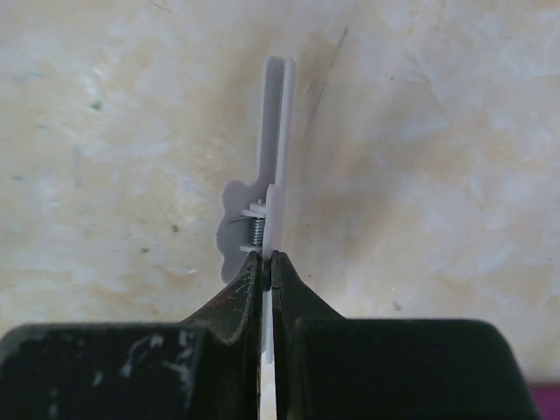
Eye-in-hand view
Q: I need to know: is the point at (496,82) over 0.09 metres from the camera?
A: Yes.
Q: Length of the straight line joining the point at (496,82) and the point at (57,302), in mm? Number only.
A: 283
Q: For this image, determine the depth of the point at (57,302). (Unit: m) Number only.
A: 0.216
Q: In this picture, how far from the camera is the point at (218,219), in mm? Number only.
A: 197
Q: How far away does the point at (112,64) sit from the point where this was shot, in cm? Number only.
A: 18.5
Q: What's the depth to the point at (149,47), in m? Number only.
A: 0.182
